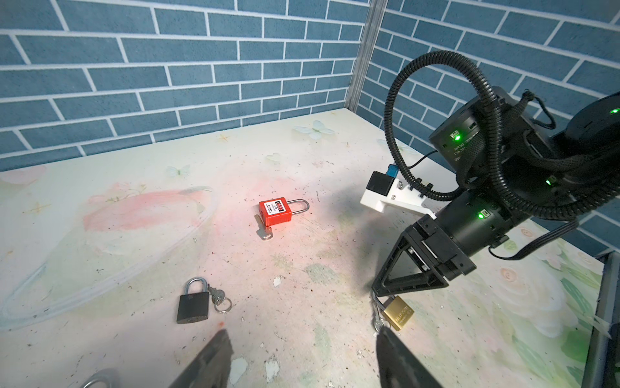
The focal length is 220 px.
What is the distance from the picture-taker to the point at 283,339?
0.25m

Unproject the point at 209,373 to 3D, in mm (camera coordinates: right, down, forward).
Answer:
(-30, 49, 71)

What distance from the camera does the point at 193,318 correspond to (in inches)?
9.53

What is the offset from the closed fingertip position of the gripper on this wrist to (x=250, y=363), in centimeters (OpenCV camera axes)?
(-5.4, 9.9, 13.6)

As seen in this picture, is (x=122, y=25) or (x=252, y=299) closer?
(x=252, y=299)

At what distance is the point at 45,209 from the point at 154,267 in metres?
0.21

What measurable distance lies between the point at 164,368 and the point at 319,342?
0.533ft

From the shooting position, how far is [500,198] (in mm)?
214

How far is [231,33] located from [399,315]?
58.4cm

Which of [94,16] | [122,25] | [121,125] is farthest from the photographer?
[121,125]

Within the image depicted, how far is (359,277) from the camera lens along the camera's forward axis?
1.044 ft

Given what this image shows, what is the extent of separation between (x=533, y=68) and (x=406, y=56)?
0.28m

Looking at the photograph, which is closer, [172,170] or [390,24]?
[172,170]

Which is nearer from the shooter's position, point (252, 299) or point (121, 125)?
point (252, 299)

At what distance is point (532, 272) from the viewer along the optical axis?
0.37 metres

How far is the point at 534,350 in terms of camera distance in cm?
28.2

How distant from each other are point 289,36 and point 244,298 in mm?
576

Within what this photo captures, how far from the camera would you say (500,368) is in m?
0.26

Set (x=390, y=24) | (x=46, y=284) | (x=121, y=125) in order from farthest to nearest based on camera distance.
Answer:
(x=390, y=24) → (x=121, y=125) → (x=46, y=284)

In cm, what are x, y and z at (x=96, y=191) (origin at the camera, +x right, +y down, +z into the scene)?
(-34.1, -3.3, 36.0)

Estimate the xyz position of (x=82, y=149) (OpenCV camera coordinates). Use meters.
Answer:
(-0.437, -0.118, 0.433)

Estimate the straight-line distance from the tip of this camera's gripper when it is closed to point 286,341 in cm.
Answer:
17.8

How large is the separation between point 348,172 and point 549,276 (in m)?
0.39

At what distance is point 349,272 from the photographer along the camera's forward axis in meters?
0.32

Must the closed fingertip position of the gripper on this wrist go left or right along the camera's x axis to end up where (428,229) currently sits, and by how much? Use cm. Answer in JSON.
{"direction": "right", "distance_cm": 13.4}

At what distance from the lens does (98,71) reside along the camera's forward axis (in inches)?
15.07

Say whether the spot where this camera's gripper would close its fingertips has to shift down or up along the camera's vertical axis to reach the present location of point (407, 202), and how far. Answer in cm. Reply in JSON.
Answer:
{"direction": "up", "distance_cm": 6.2}
